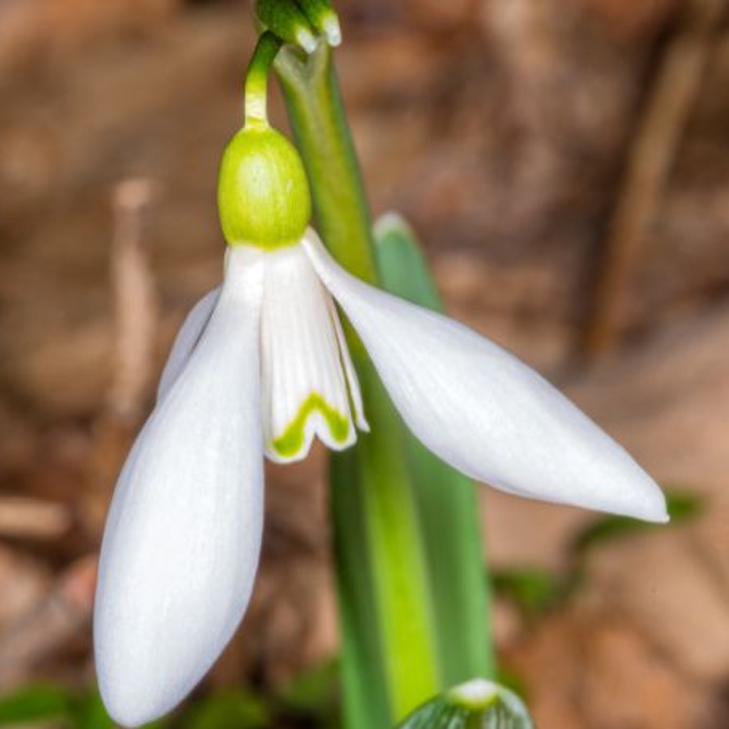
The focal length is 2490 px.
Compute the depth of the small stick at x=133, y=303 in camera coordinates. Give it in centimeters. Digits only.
17.0
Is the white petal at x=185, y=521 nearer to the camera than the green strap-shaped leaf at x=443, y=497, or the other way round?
white petal
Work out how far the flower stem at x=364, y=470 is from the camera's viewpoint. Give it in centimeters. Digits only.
12.8
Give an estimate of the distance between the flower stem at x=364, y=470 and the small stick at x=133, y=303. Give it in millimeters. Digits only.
46
